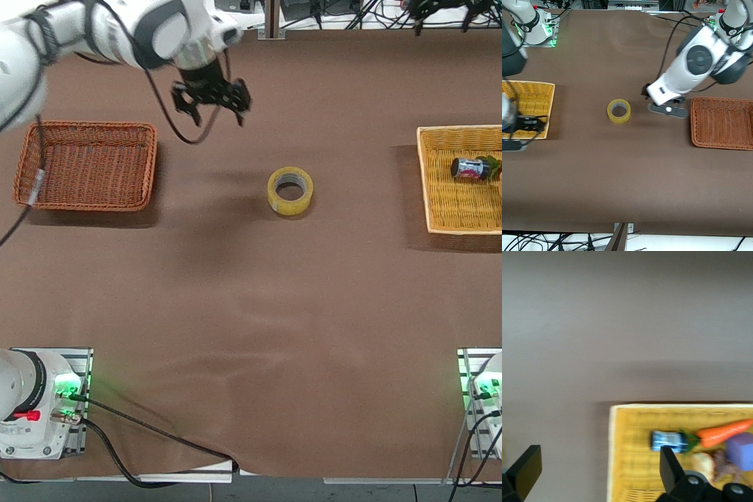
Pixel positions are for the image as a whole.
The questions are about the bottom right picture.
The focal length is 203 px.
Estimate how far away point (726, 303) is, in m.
0.446
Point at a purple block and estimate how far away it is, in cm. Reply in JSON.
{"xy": [746, 452], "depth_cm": 44.0}
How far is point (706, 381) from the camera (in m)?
0.474
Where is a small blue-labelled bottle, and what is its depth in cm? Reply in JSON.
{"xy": [667, 440], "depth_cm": 45.0}
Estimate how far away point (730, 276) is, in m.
0.438
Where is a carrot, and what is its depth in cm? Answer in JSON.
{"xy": [725, 432], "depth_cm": 46.3}
